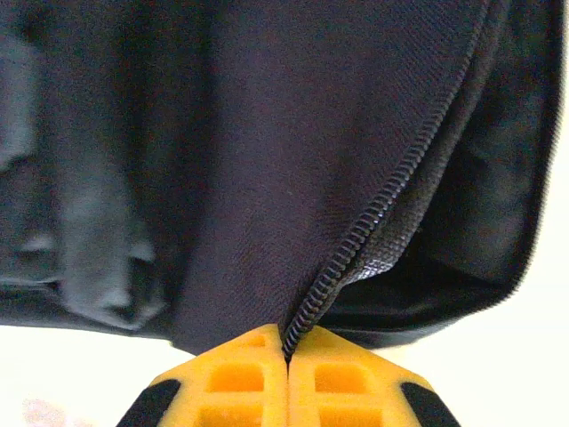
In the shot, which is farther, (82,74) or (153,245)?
(153,245)

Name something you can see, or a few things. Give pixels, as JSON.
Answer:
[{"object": "zip", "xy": [382, 213]}]

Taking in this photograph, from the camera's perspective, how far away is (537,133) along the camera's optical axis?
16.8cm

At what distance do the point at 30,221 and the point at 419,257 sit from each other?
21.3 centimetres

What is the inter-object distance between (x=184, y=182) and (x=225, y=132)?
0.126 ft

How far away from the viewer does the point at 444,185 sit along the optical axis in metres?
0.18

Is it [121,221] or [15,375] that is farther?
[15,375]

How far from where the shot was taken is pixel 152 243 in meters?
0.20

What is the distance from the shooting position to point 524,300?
199 millimetres

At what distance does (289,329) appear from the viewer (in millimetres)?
82

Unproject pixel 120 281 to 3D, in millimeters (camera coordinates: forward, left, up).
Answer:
(194, 92, -38)

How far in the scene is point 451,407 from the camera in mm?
217

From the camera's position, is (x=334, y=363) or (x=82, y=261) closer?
(x=334, y=363)

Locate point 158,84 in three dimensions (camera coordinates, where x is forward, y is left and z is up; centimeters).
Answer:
(18.1, 6.5, 6.7)

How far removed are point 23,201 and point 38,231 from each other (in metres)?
0.02

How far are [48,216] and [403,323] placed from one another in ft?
0.65

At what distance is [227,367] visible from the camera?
0.07 meters

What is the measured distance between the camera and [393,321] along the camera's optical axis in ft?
0.59
